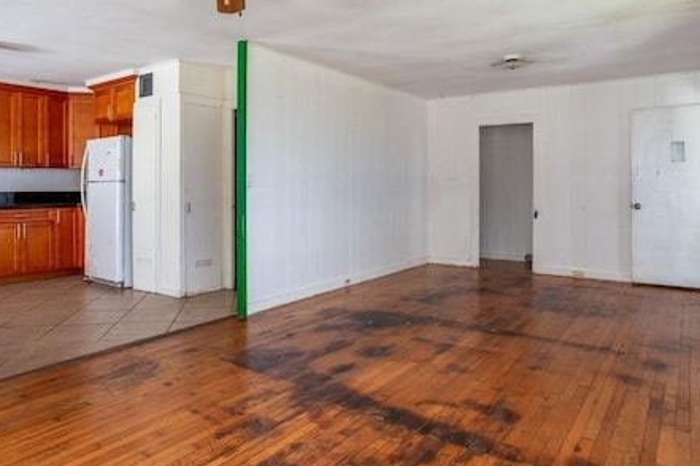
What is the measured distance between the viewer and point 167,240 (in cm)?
519

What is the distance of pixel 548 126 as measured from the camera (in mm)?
6424

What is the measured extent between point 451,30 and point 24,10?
10.6ft

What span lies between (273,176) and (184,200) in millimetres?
1051

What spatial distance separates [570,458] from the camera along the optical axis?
2258 millimetres

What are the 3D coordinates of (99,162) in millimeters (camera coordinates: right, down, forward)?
(-2956, -839, 5654)

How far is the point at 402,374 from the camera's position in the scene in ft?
10.4

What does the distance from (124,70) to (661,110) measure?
6.10m

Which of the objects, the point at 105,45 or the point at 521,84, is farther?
the point at 521,84

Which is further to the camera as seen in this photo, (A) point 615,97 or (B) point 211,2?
(A) point 615,97

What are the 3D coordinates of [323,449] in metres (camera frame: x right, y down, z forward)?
(-0.13, 0.98, 2.32)

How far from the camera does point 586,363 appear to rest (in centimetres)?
337

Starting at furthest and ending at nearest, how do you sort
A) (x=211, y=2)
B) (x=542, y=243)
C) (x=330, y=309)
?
(x=542, y=243)
(x=330, y=309)
(x=211, y=2)

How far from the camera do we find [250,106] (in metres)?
4.41

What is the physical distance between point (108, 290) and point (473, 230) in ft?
15.7

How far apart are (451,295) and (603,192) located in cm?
251

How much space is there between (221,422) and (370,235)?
384 centimetres

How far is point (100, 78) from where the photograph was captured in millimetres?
5717

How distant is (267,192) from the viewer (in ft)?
15.4

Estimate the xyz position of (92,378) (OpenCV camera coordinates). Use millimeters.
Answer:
(-1593, 889, 3075)

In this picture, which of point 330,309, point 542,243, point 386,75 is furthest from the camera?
point 542,243

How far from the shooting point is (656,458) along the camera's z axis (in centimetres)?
226

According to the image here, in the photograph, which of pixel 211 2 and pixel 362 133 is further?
pixel 362 133
